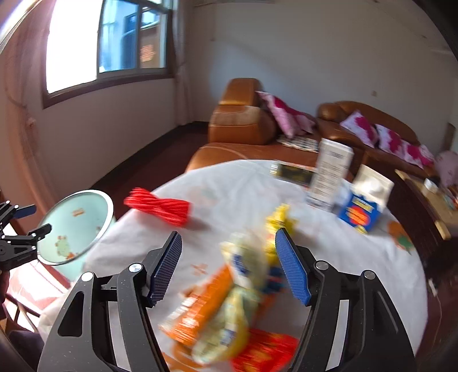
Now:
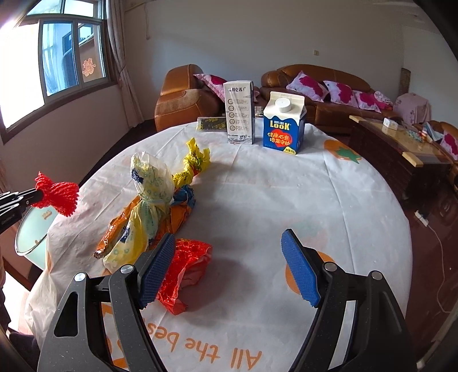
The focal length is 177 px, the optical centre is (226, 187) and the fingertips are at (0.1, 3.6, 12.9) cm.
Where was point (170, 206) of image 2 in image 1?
[265, 295]
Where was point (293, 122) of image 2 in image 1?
[376, 206]
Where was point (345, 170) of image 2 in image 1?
[399, 260]
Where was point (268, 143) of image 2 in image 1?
[343, 215]
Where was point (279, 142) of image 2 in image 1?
[354, 218]
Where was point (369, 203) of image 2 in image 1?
[408, 300]
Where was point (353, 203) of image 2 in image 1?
[398, 298]
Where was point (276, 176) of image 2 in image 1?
[350, 263]
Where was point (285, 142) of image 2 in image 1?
[361, 221]
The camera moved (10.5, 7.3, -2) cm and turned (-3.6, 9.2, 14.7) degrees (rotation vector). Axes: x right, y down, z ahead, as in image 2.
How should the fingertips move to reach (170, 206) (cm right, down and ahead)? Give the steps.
Match in image 1: (265, 295)
Lens distortion: too large to triangulate
Depth by eye ≈ 19.4 cm
Right of the camera ≈ -6.4 cm
Down from the camera ≈ 2.1 cm
Offset = (right, down, depth) - fingertips = (-6.4, 2.1, 19.4) - (0.1, 3.6, 12.9) = (-6.5, -1.5, 6.5) cm
Would closing now pinch that exact spot? no
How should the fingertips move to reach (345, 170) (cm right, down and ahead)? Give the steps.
Match in image 1: (399, 260)
Lens distortion: too large to triangulate
Depth by eye ≈ 26.1 cm
Right of the camera ≈ 21.0 cm
Down from the camera ≈ -3.1 cm
Offset = (right, down, depth) - fingertips = (21.0, -3.1, 26.1) - (0.1, 3.6, 12.9) = (20.9, -6.7, 13.2) cm
Would closing now pinch that exact spot? no
